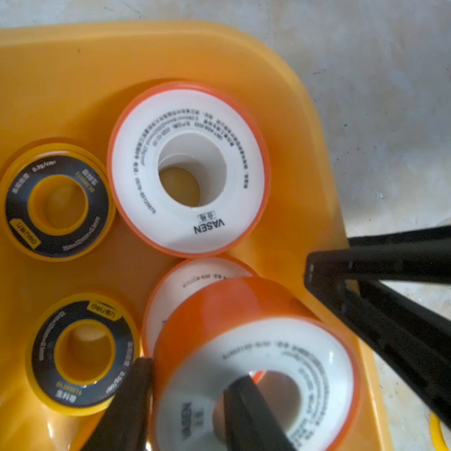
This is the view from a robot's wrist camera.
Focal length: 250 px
If the hand sits mid-frame, which side of it, right or left, has less room to spare because of the yellow spool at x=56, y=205?
a) left
b) right
-> a
A box must be placed so both the yellow spool and the sealing tape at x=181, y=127 are to its right in the image. Which one should it sit just beside, the yellow spool or the sealing tape?
a) the sealing tape
b) the yellow spool
-> b
If you slide a sheet of paper down over the printed photo from its top edge, which of the yellow spool or the sealing tape gets hidden first?
a) the yellow spool
b) the sealing tape
-> b
